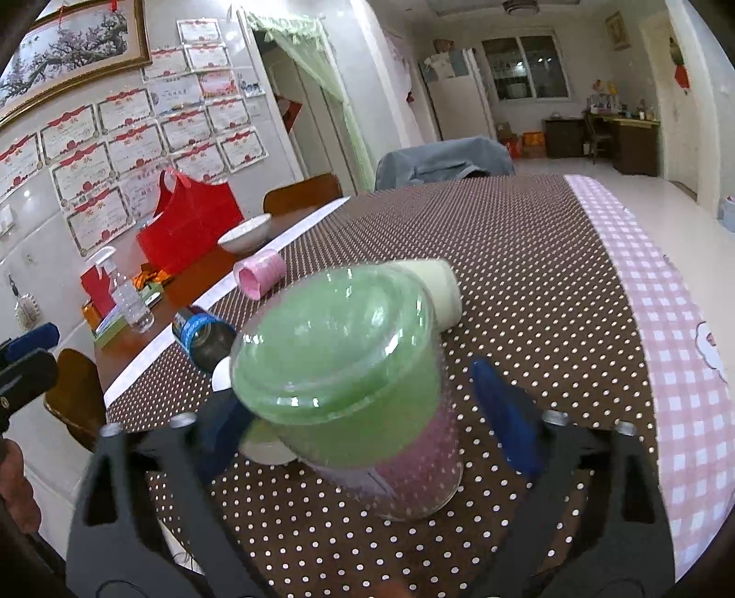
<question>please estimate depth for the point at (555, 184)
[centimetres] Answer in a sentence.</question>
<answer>I'd say 48.4 cm.</answer>
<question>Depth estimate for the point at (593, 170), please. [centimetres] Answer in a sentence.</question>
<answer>It's roughly 246.6 cm from the lens.</answer>
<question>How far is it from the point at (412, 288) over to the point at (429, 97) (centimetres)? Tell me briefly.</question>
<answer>Close to 383.0 cm.</answer>
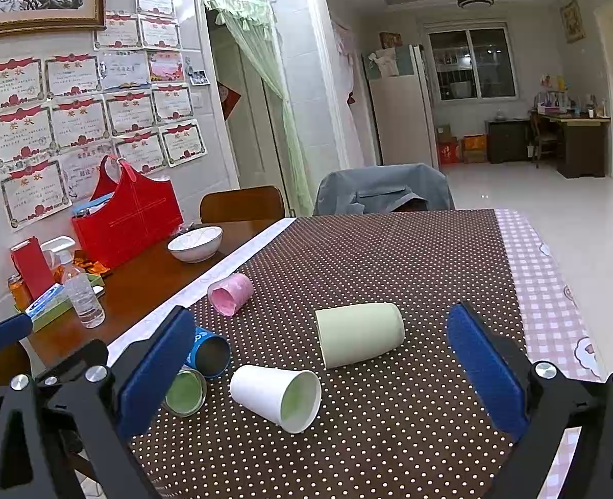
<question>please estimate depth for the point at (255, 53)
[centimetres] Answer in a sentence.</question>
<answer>I'd say 187.7 cm.</answer>
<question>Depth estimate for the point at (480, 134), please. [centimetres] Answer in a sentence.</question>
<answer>It's roughly 403.8 cm from the lens.</answer>
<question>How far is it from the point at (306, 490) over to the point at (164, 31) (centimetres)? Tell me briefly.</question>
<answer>Close to 178.6 cm.</answer>
